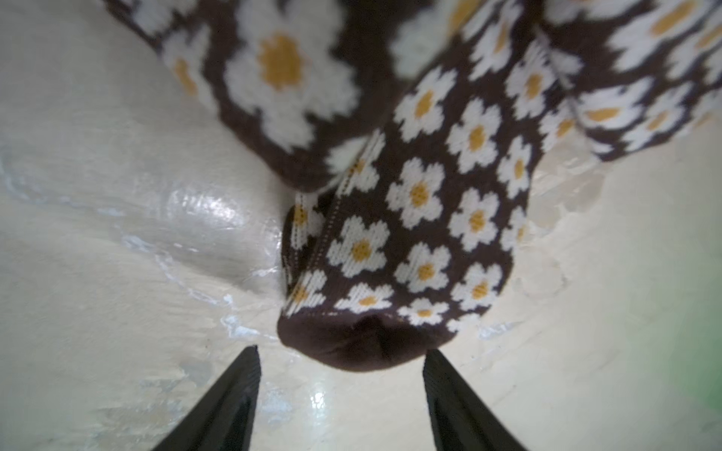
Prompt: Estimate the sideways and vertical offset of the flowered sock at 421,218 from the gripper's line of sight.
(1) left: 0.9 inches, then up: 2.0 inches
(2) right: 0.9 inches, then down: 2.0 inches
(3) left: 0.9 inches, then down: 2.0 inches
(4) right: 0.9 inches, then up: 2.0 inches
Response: 4

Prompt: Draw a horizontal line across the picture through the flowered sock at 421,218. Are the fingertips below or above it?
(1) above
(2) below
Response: 2

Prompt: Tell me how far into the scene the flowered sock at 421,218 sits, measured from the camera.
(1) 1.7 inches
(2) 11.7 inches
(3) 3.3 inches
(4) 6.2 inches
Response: 3

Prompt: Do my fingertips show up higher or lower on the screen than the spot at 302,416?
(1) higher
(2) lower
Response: 1

